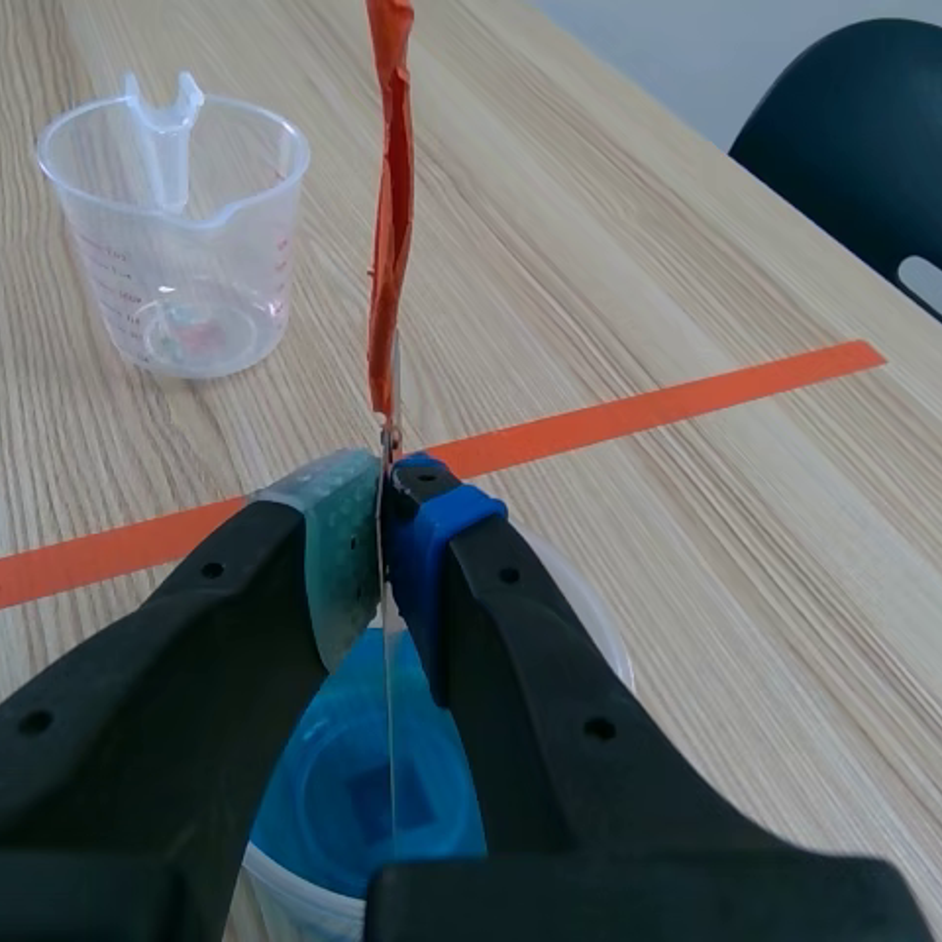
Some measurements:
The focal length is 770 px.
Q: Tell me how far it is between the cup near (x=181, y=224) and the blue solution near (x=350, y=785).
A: ~18.6 cm
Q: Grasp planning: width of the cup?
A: Just about 8.7 cm.
